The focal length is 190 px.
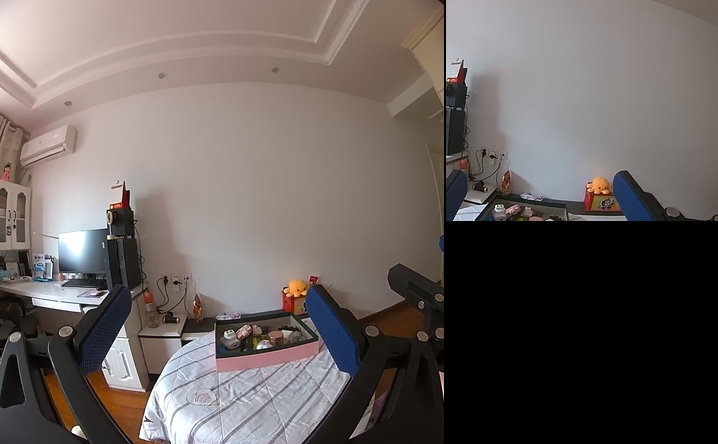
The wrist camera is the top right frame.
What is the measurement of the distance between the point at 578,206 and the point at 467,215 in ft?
3.71

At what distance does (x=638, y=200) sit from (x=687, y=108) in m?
2.10

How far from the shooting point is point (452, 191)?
7.9 cm

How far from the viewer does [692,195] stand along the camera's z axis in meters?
1.80

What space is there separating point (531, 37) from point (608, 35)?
75.2cm

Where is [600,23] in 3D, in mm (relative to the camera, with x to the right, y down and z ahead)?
(215, -871, 1826)

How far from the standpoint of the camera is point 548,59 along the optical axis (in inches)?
66.95

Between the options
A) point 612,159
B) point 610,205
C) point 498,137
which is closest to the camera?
point 610,205

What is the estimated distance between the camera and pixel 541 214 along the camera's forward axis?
0.65m

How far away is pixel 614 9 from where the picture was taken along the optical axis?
1.88 m

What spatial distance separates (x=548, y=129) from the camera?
1630mm

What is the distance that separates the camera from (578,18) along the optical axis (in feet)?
5.90

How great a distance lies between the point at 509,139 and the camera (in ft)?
5.15

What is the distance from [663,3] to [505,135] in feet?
7.57

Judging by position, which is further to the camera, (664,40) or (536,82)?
(664,40)

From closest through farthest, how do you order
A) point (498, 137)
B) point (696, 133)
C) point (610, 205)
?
point (610, 205), point (498, 137), point (696, 133)

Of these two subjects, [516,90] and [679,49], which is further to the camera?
[679,49]

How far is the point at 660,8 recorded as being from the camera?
1975 millimetres

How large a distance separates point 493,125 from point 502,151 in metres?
0.25

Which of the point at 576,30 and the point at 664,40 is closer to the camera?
the point at 576,30

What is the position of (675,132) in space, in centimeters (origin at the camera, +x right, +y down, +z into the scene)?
(97.7, 20.6, 182.3)

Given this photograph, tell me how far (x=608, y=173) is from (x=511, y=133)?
3.047ft

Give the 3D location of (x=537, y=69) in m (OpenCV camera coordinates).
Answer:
(-0.389, -0.366, 1.674)
